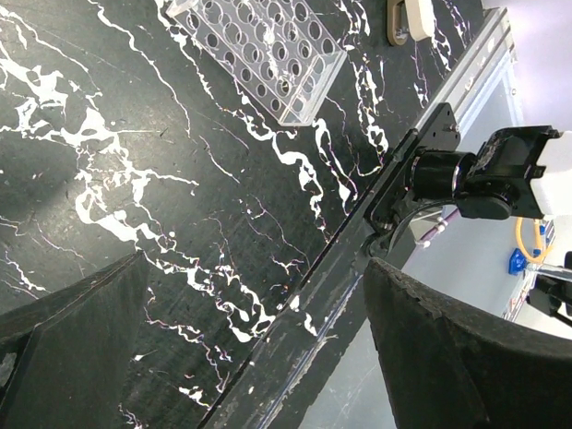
1. gripper pushed 10 cm where it points... still short of the perforated rack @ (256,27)? (Y/N)
Y
2. aim check on the perforated rack, tolerance 1 cm
(Y/N)
N
